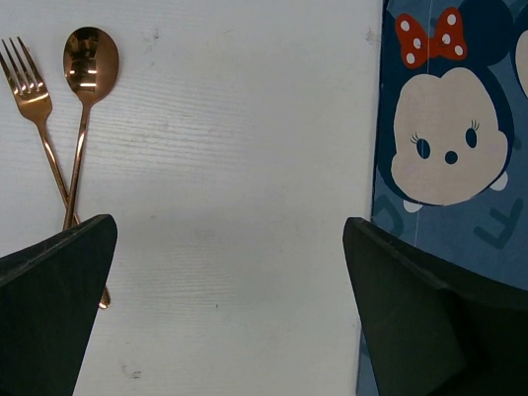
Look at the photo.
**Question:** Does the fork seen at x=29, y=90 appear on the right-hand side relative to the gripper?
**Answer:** no

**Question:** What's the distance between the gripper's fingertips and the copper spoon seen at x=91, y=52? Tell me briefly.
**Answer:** 19.4 cm.

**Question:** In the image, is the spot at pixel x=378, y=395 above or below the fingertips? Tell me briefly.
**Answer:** The spot at pixel x=378, y=395 appears below the fingertips in the image.

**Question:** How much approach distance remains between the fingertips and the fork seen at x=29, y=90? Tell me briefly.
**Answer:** I'd say 15.0 cm.

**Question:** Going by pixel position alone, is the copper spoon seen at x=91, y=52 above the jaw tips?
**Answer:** Yes.

